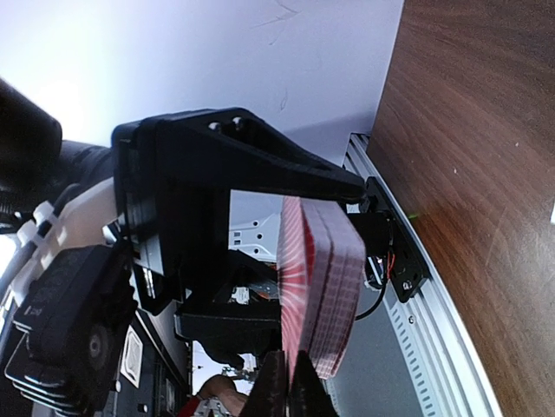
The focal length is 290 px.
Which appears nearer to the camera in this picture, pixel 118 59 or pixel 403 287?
pixel 403 287

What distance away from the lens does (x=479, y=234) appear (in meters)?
0.238

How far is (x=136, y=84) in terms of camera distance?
1.412 ft

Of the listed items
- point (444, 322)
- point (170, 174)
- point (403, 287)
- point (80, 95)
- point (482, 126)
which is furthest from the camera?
point (80, 95)

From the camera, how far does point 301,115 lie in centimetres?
50.6

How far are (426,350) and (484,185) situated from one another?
0.206 m

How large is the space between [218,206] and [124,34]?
405 mm

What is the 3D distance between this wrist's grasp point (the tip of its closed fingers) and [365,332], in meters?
0.433

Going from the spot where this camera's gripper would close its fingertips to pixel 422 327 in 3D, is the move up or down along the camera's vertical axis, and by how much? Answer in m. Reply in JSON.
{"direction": "down", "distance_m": 0.093}

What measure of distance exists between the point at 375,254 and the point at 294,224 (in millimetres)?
311

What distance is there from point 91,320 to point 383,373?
452 mm

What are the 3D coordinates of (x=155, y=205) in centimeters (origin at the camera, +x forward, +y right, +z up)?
(10.8, -4.9, 0.0)

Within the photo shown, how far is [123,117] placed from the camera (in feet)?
1.534

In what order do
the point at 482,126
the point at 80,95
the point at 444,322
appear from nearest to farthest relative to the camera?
the point at 482,126 < the point at 444,322 < the point at 80,95

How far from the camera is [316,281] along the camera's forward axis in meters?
0.081

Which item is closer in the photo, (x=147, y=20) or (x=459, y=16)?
(x=459, y=16)

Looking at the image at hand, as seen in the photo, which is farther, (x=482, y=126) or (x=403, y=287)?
(x=403, y=287)

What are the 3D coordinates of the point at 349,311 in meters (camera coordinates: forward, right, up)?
(0.085, 0.021, -0.032)

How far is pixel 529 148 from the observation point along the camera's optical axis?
17.6cm

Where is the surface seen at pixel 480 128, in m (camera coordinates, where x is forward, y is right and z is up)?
(0.230, 0.190, 0.074)

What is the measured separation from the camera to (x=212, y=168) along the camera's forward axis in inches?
4.01

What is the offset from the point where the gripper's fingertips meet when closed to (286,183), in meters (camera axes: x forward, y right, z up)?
(0.012, 0.000, 0.063)

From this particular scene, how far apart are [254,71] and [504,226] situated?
411mm

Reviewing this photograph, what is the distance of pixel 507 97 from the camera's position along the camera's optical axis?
0.191 metres

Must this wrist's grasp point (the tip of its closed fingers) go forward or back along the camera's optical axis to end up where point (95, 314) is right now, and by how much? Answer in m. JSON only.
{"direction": "back", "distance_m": 0.024}

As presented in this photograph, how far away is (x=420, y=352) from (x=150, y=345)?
184.17 inches

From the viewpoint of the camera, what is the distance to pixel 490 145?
221 millimetres
